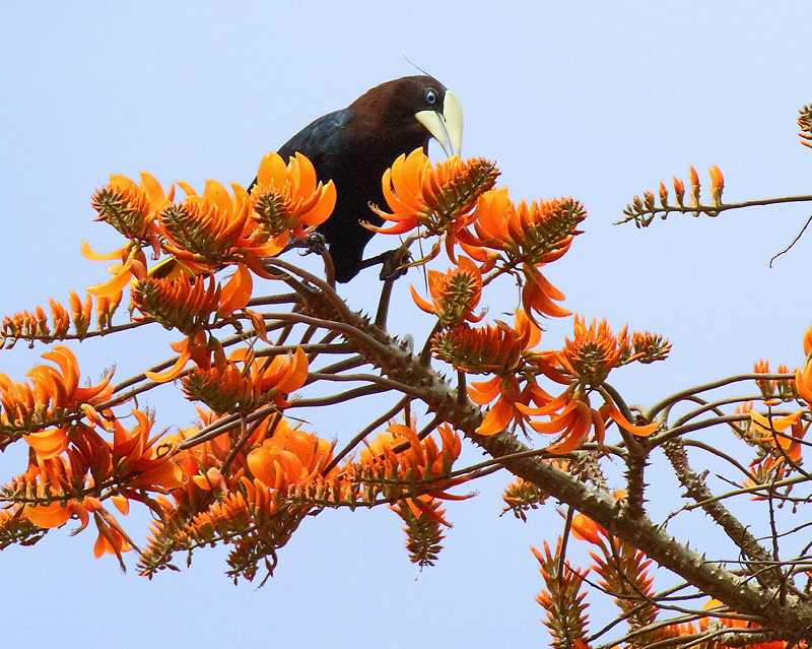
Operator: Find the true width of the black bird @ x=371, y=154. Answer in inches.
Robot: 4.6 in.
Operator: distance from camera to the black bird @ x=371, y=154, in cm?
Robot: 122.7 cm.
